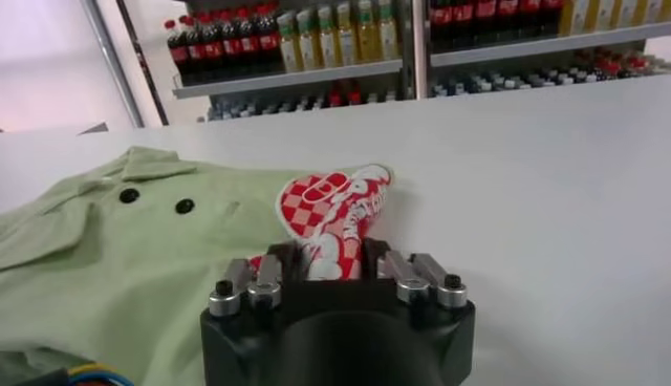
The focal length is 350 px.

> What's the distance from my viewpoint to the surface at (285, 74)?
4.2 feet
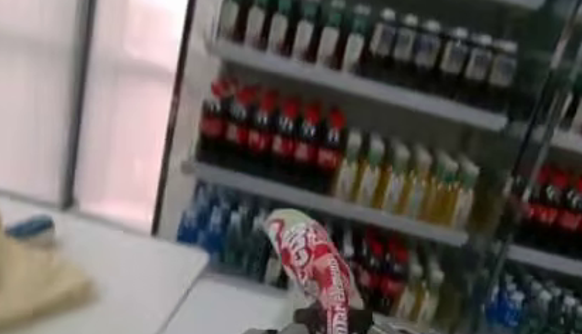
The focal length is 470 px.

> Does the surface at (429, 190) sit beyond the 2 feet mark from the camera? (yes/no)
Yes
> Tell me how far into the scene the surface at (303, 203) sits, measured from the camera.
4.6 feet
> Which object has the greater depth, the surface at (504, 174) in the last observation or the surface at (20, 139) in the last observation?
The surface at (20, 139) in the last observation
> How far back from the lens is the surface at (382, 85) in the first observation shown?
4.8 feet
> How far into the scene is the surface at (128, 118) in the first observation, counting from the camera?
7.0 feet
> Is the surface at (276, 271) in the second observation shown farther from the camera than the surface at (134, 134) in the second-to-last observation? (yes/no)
Yes
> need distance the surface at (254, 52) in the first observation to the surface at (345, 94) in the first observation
1.3 feet
